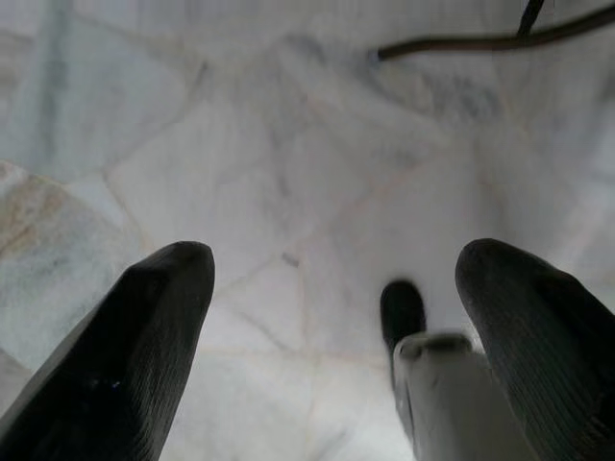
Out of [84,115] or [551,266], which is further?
[84,115]

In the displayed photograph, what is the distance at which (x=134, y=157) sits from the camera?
2.428 ft

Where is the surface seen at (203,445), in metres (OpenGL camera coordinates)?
(-0.193, -0.375, -0.691)

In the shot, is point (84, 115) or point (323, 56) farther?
point (84, 115)

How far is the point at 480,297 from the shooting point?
90 millimetres

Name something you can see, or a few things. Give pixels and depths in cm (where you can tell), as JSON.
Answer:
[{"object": "dark cable", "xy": [479, 43]}, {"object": "pale stone floor", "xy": [287, 173], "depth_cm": 69.1}]

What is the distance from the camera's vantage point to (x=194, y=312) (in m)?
0.088

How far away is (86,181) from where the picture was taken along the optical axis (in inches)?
29.39

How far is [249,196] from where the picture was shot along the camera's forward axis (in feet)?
2.288

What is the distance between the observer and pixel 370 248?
667 millimetres

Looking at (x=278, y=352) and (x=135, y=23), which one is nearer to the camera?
(x=278, y=352)

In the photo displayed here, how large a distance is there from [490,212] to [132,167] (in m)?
0.646

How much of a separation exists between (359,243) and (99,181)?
1.654 feet

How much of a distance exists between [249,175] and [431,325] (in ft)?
1.324

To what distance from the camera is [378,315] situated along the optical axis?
2.164ft

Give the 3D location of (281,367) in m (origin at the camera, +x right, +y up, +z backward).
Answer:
(-0.054, -0.232, -0.677)

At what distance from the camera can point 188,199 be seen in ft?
2.335

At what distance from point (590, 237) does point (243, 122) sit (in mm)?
613
